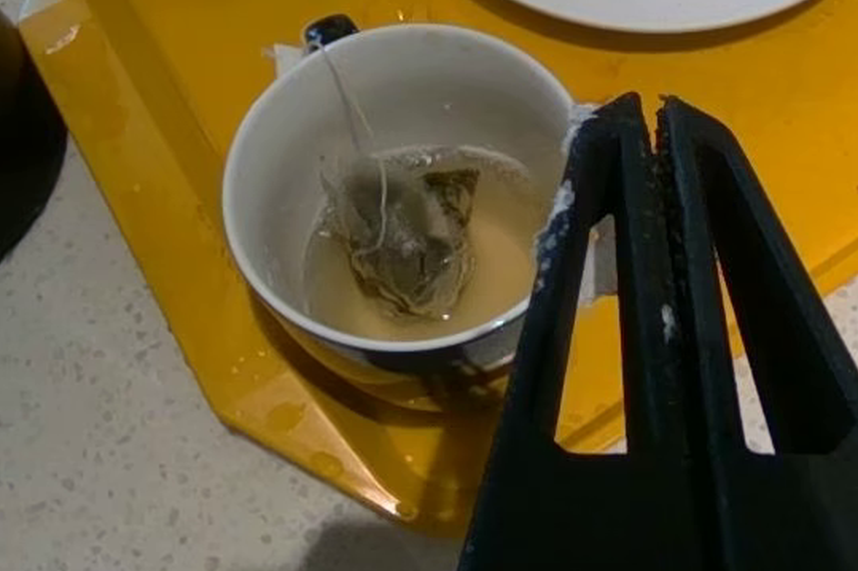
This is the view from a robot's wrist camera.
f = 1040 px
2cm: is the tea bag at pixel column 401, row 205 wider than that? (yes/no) Yes.
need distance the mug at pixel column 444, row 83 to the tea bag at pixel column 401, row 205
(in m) 0.041m.
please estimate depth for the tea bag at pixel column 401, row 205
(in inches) 11.9in.
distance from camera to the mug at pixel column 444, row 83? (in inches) 11.2in.
